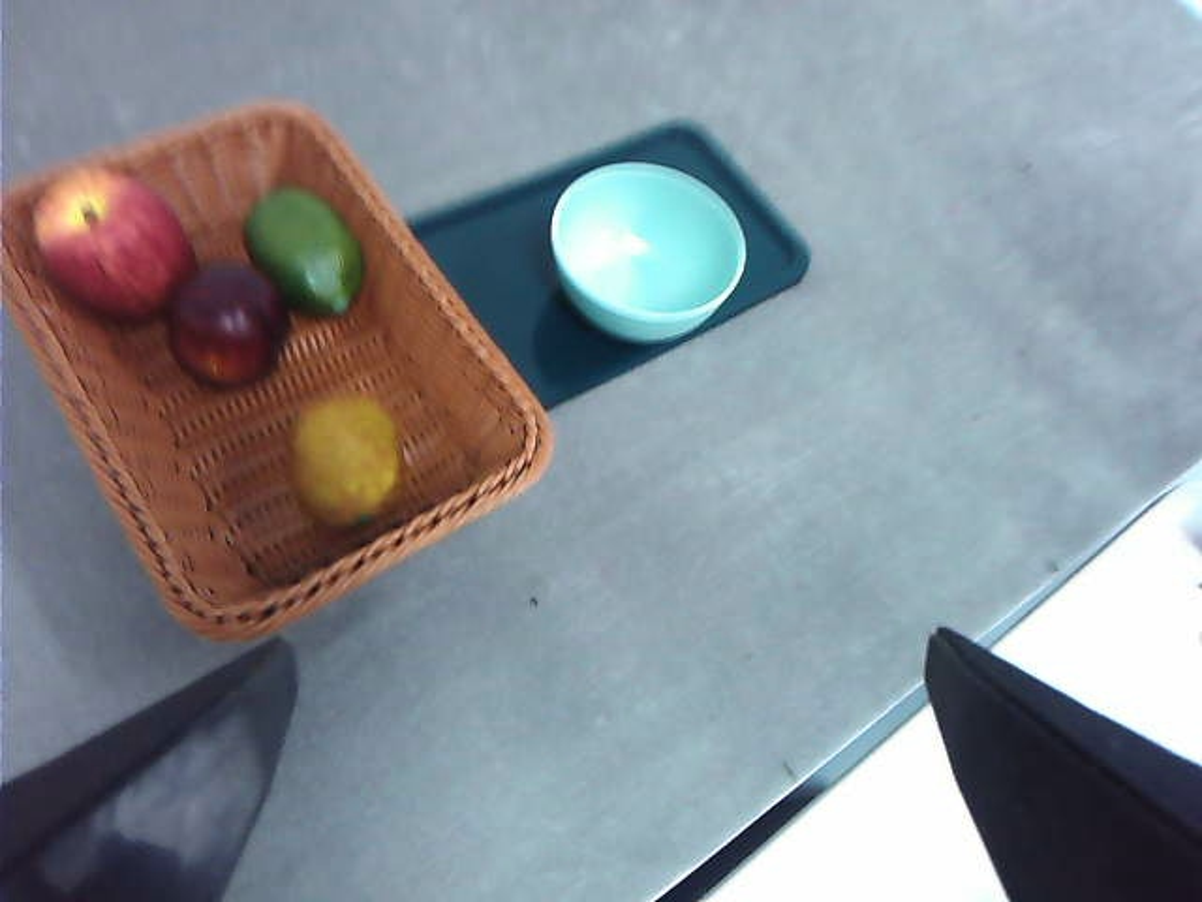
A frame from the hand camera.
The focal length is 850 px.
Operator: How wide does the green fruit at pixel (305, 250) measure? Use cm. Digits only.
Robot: 5.1
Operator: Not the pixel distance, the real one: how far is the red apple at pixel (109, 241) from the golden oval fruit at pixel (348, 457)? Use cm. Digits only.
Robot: 16.5
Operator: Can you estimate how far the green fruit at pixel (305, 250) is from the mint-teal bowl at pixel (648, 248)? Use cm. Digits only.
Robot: 22.7
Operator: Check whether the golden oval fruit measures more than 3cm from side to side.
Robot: yes
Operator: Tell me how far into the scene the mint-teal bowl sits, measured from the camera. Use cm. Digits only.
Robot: 58.3
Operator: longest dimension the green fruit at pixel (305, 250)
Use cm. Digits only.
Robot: 7.4
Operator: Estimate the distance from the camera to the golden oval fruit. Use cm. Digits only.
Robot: 41.9
